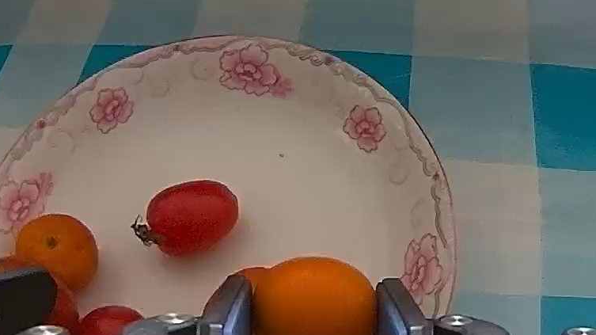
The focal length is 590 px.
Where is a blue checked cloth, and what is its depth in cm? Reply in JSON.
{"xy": [586, 117], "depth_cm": 24.5}
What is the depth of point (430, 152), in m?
0.204
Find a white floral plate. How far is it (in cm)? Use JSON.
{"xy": [328, 167], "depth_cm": 23.4}
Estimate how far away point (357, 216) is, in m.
0.221
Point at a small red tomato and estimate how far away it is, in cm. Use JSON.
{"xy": [187, 218], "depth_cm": 21.0}
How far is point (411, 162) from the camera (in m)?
0.210
